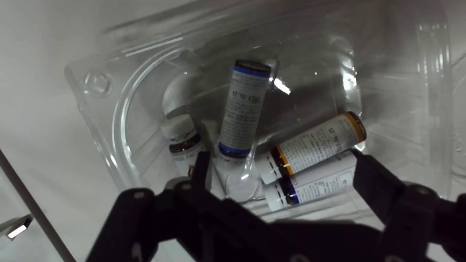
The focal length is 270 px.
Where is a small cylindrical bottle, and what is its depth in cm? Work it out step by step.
Position in the image: (329, 138)
Endpoints: (258, 172), (361, 123)
Size in pixels = √((361 − 258)² + (172 − 123)²) = 114 px
Actual size ≈ 7.7 cm
Distance from the camera = focal length × actual size ÷ size in pixels = 270 × 7.7 ÷ 114 = 18.2 cm
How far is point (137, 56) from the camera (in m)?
0.181
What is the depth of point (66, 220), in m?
0.216
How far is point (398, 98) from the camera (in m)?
0.201
